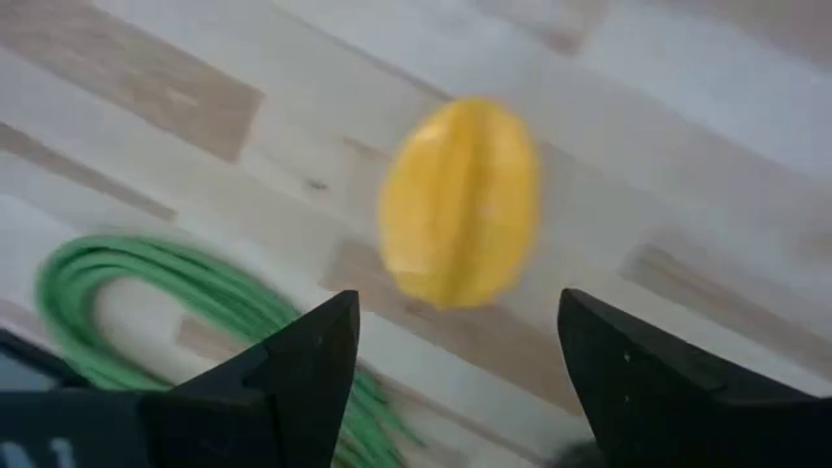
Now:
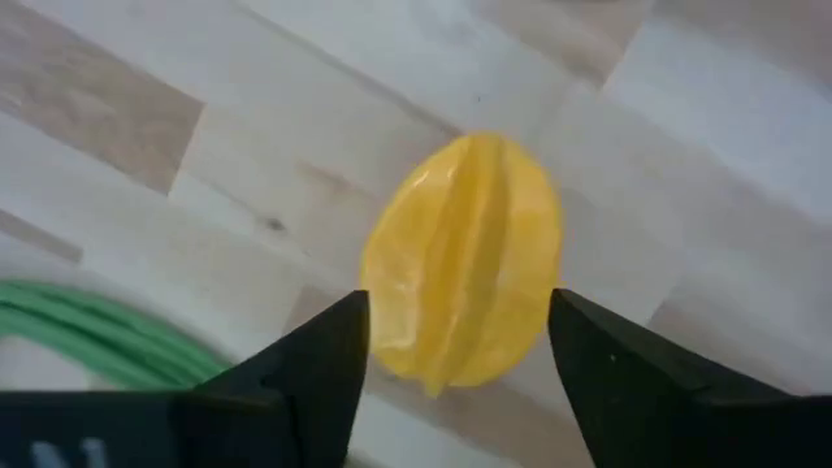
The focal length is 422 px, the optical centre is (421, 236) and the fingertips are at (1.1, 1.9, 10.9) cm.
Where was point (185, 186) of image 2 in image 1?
[248, 158]
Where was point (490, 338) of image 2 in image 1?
[483, 262]
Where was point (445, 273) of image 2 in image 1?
[443, 211]
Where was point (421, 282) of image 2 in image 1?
[426, 219]
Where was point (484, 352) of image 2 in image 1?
[479, 275]
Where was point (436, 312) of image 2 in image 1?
[438, 244]
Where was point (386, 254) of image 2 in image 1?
[399, 197]
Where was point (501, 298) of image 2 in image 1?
[489, 230]
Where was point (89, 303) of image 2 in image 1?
[182, 252]
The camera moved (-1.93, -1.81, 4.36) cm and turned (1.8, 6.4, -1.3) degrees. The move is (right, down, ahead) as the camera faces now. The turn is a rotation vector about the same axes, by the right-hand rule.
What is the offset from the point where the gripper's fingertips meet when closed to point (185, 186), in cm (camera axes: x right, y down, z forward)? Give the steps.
Same point in image 1: (248, 158)
Lens distortion: small
With the camera's turn undone = (248, 158) rotated by (-1.8, -6.4, 1.3) degrees = (193, 163)
Disparity in y = 163 - 186 = -23 px
Pixels from centre = 163 - 236 = -73 px
Depth = (focal length * move down - pixels from centre * move ahead) / disparity = (422 * (-1.81) - (-73) * 4.36) / (-23) = (-763.82 - (-318.28)) / (-23) = -445.54 / (-23) = 19.4 cm
Right of the camera ~ -11.0 cm
Down from the camera ~ -2.3 cm
Offset = (right, down, depth) - fingertips = (-11.0, -2.3, 19.4) - (1.1, 1.9, 10.9) = (-12.1, -4.2, 8.5) cm
Would the fingertips close on that exact spot? no
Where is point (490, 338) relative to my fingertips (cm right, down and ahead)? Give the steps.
Same point in image 1: (483, 262)
Lens distortion: small
With the camera's turn undone = (483, 262) rotated by (-1.8, -6.4, 1.3) degrees = (435, 276)
Disparity in y = 276 - 338 = -62 px
Pixels from centre = 276 - 236 = 40 px
Depth = (focal length * move down - pixels from centre * move ahead) / disparity = (422 * (-1.81) - 40 * 4.36) / (-62) = (-763.82 - 174.4) / (-62) = -938.22 / (-62) = 15.1 cm
Right of the camera = (x - centre x) * depth / focal length = (490 - 421) * 15.1 / 422 = 2.5 cm
Down from the camera = (y - centre y) * depth / focal length = (338 - 236) * 15.1 / 422 = 3.6 cm
Offset = (right, down, depth) - fingertips = (2.5, 3.6, 15.1) - (1.1, 1.9, 10.9) = (1.4, 1.7, 4.2) cm
Would the fingertips close on that exact spot? no
